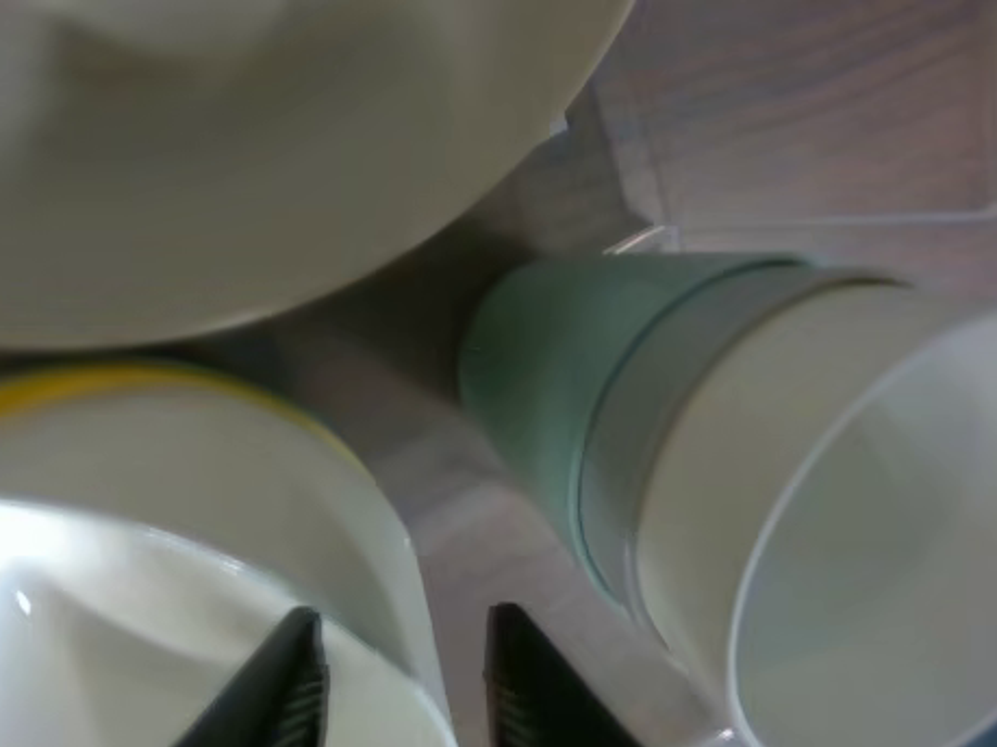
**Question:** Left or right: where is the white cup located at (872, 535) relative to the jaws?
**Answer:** Right.

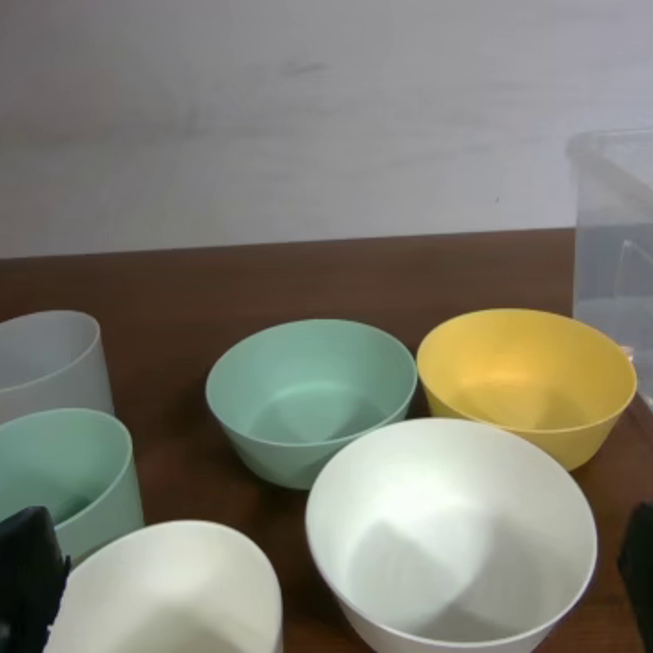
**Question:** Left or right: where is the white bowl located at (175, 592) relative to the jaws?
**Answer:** Left.

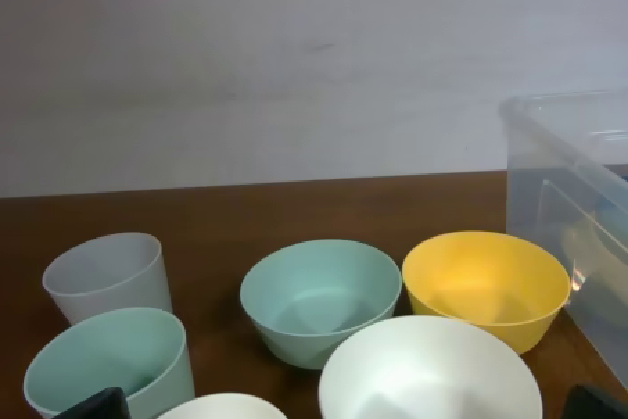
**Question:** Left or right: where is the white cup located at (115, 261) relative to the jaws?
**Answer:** Left.

